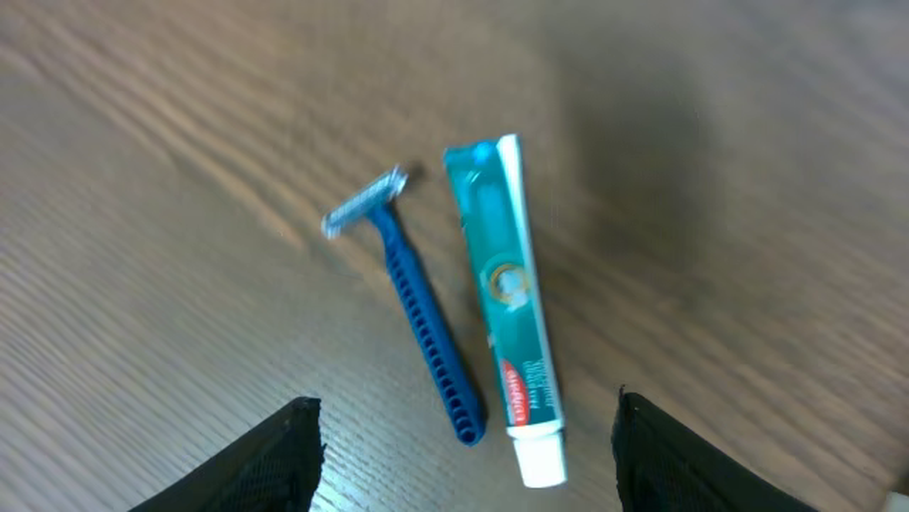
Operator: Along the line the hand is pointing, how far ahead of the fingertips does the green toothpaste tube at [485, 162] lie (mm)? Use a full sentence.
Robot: To be level with the green toothpaste tube at [485, 162], the gripper must still advance 132 mm.
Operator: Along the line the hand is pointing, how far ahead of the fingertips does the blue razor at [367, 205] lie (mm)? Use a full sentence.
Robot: To be level with the blue razor at [367, 205], the gripper must still advance 117 mm.
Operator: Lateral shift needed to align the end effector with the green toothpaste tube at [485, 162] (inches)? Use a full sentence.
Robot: The lateral move that lines the hand up with the green toothpaste tube at [485, 162] is 0.5 in right.
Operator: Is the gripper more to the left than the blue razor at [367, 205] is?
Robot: nope
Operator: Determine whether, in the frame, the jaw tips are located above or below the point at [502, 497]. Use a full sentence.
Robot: In the frame, the jaw tips are above the point at [502, 497].
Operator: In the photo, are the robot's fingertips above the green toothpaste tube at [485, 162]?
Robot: Nope.
